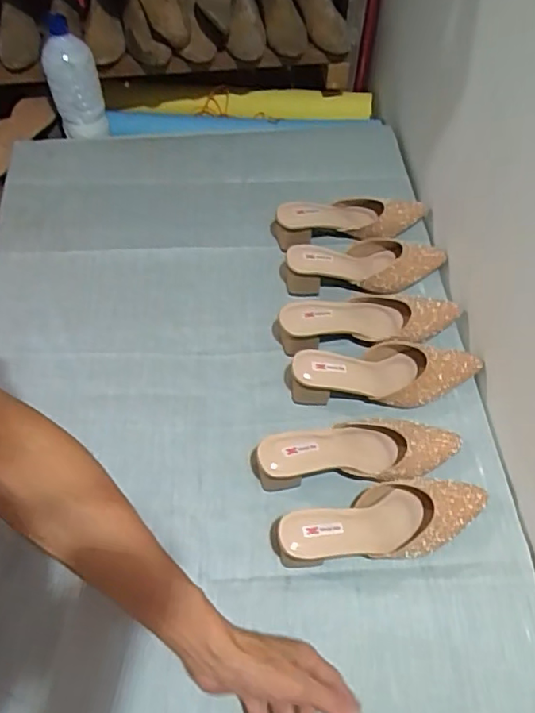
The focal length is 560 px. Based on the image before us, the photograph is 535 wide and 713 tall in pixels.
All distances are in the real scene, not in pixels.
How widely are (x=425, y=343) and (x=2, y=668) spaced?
66.1 centimetres

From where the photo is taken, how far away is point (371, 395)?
738 mm

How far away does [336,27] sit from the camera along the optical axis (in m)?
1.28

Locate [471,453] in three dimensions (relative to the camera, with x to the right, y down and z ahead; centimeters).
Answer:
(26.3, 12.5, 72.3)

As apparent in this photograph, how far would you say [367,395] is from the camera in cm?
74.0

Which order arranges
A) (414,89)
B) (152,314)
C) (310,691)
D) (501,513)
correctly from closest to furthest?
1. (310,691)
2. (501,513)
3. (152,314)
4. (414,89)

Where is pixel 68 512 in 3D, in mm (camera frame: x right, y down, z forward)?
(-151, 118, 426)

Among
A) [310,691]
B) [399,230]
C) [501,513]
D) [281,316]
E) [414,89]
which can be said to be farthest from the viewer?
[414,89]

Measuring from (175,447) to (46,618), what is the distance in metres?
0.24

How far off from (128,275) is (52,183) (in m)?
0.27

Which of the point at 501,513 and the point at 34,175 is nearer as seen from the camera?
the point at 501,513

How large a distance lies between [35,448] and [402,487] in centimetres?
43.8

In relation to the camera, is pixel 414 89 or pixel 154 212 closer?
pixel 154 212

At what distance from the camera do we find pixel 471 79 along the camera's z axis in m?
1.12

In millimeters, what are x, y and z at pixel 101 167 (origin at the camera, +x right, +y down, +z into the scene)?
(-315, -358, 1062)

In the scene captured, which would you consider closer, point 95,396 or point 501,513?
point 501,513

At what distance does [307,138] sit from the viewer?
3.696ft

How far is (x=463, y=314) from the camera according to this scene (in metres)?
0.83

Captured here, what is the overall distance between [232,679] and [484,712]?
0.29m

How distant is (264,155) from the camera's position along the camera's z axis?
3.543 feet

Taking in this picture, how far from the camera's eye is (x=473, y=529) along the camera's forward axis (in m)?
0.68

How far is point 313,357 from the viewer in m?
0.74

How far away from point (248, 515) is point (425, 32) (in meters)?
0.92
